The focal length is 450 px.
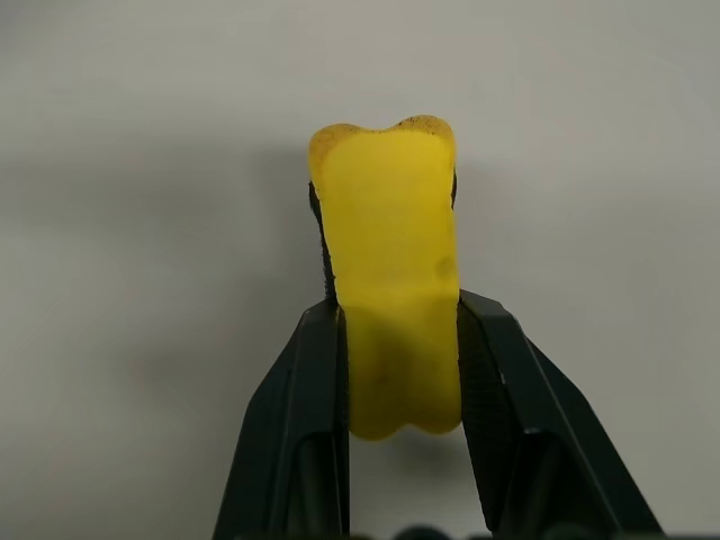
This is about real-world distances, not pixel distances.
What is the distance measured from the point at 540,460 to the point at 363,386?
1.35 inches

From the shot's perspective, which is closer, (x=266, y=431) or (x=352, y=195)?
(x=266, y=431)

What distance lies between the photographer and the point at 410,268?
8.6 cm

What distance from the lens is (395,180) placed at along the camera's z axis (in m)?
0.087

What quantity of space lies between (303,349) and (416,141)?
0.047 m

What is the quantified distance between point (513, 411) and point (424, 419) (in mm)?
26

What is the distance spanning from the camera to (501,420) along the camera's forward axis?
6.7 centimetres

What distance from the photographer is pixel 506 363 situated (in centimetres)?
6.9

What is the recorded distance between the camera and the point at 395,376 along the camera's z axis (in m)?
0.086

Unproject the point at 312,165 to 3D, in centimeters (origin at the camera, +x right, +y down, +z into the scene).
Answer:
(-0.9, -2.1, 9.1)

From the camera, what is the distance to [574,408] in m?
0.063

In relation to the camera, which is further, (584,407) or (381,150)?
(381,150)

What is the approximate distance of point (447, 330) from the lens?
8.7cm

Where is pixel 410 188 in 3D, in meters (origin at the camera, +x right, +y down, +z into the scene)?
(0.011, -0.016, 0.087)

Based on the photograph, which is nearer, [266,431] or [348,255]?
[266,431]

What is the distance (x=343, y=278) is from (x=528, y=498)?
0.157 feet

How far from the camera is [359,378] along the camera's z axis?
0.086 m

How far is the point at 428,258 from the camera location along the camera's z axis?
86 millimetres

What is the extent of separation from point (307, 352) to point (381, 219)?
3.0cm

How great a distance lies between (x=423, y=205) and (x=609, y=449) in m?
0.051

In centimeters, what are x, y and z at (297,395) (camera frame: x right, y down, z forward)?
(-0.8, 1.9, 6.6)
